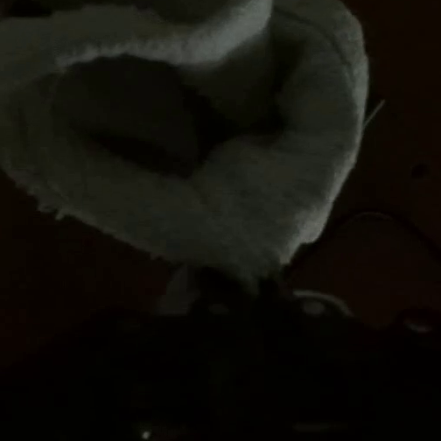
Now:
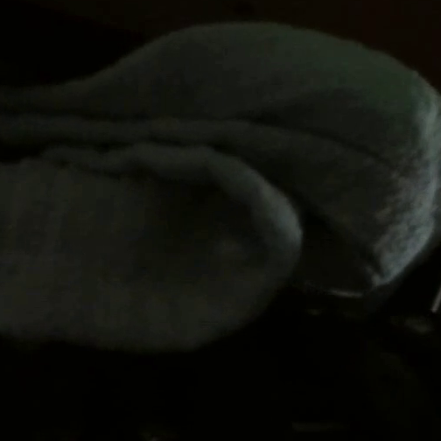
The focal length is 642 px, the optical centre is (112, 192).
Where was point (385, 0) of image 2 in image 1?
out of view
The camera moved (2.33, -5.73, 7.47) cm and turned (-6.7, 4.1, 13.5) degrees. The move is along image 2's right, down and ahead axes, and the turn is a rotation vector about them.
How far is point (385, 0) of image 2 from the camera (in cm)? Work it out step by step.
Same point in image 1: out of view, so can't triangulate
Estimated depth: about 25.5 cm
